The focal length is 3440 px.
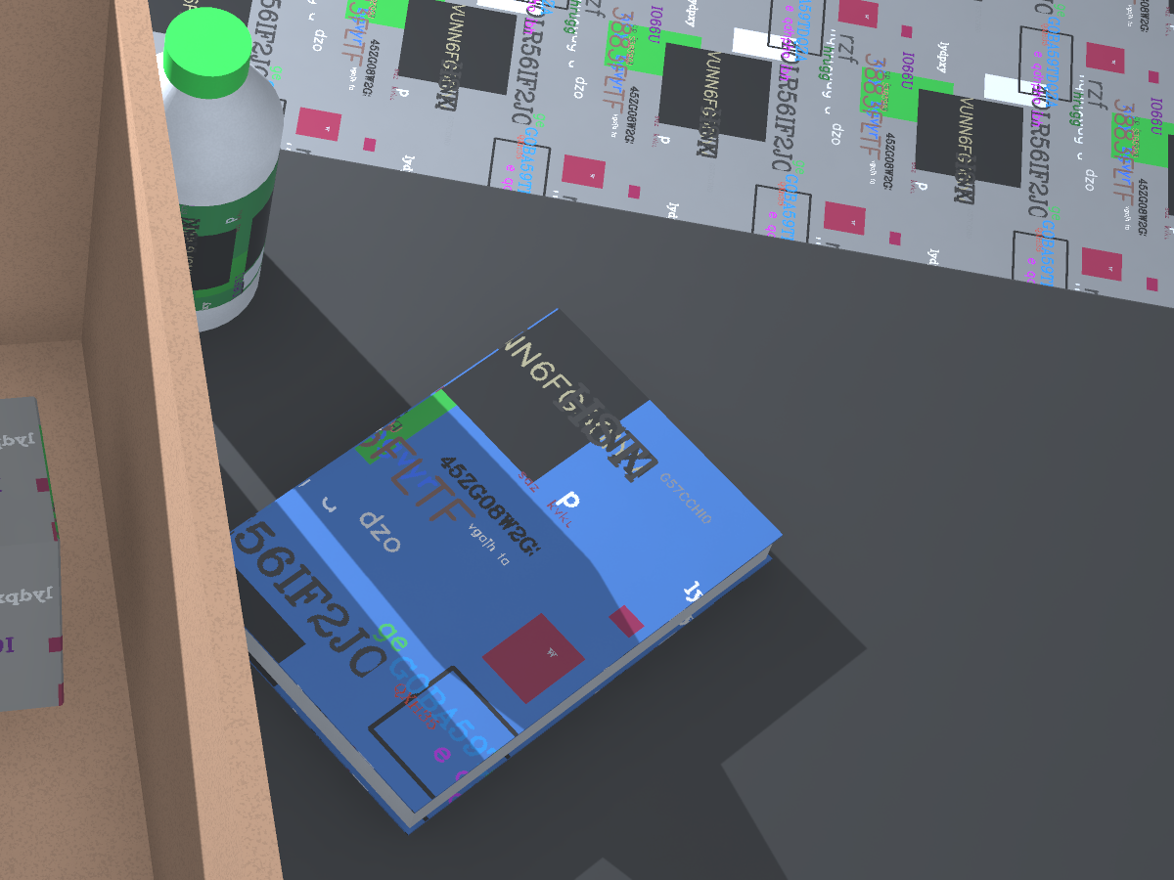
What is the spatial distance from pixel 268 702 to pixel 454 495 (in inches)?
4.06

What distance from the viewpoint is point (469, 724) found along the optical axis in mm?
1203

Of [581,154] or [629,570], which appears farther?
[581,154]

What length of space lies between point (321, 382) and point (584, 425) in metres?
0.101

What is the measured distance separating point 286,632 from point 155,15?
1.142 m

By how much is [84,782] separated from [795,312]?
34.3 cm

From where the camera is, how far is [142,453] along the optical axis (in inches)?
43.68

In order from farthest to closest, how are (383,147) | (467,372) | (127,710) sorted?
(383,147) → (467,372) → (127,710)

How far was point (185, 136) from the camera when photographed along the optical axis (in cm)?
119.9

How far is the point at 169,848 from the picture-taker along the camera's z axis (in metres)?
1.116

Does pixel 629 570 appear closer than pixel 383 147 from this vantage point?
Yes

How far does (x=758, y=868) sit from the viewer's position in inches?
47.79

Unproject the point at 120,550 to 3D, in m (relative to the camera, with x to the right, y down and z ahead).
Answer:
(-0.162, 0.039, 1.196)

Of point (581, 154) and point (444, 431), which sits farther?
point (581, 154)

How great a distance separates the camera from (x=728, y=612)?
4.154 feet

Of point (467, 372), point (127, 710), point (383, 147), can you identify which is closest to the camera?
point (127, 710)

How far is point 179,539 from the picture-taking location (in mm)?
1031

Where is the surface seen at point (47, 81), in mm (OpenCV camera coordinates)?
(-178, -119, 1136)

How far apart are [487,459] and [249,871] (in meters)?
0.342

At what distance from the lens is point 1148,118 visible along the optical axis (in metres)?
2.380

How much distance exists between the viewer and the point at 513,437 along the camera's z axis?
1.267 metres

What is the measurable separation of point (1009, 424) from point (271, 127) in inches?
12.43

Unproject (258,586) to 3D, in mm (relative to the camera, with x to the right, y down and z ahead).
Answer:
(-116, 52, 1217)
